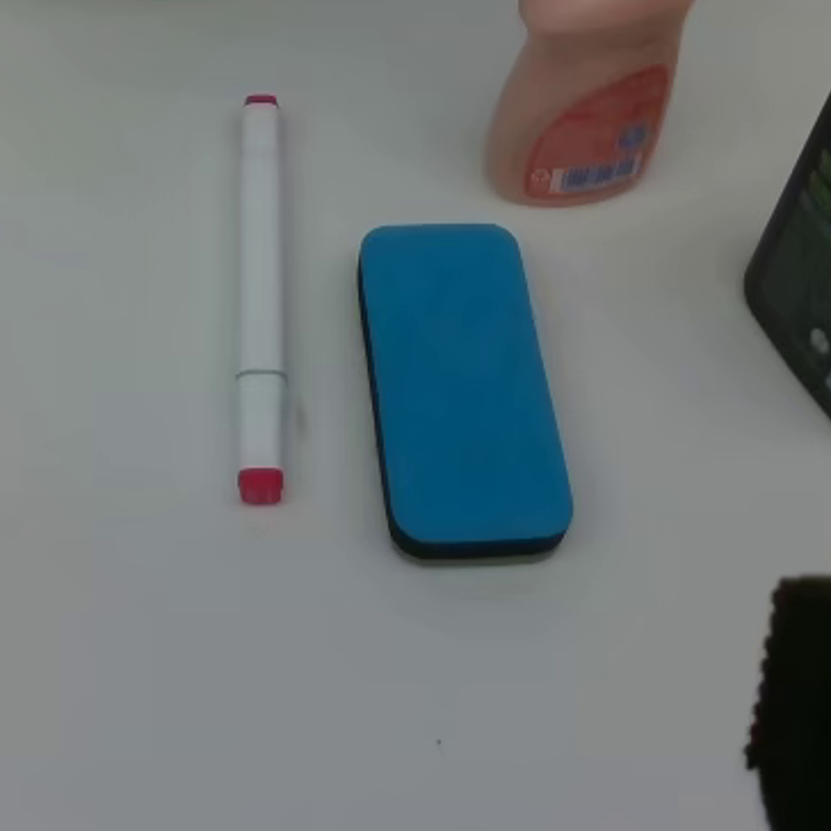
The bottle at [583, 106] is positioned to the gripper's right.
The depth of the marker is 45 centimetres.
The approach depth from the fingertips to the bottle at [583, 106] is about 33 centimetres.
